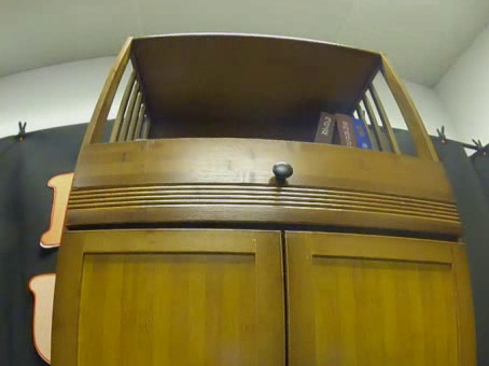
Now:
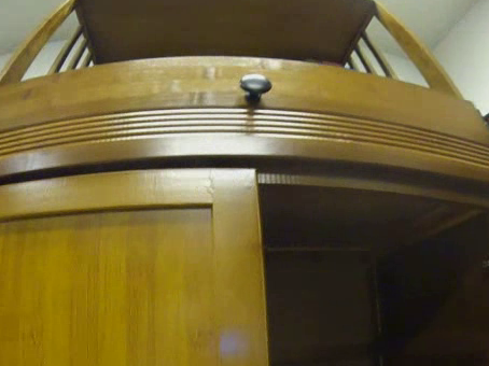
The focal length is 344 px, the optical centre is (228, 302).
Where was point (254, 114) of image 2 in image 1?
[281, 191]
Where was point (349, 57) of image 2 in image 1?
[357, 105]
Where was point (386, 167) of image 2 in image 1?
[366, 226]
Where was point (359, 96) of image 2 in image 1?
[353, 173]
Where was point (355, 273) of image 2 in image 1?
hidden
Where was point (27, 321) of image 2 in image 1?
[141, 318]
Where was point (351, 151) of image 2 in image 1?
[343, 216]
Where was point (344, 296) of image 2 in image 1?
hidden
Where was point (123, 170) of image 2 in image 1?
[198, 227]
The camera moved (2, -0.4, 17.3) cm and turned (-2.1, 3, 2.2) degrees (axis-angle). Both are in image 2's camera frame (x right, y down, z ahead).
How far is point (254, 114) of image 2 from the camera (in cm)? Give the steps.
Match in image 1: (281, 191)
Lens distortion: too large to triangulate
Estimated depth ≈ 24.8 cm
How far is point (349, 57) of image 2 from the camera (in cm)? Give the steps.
Match in image 1: (357, 105)
Lens distortion: too large to triangulate
Estimated depth ≈ 54.7 cm
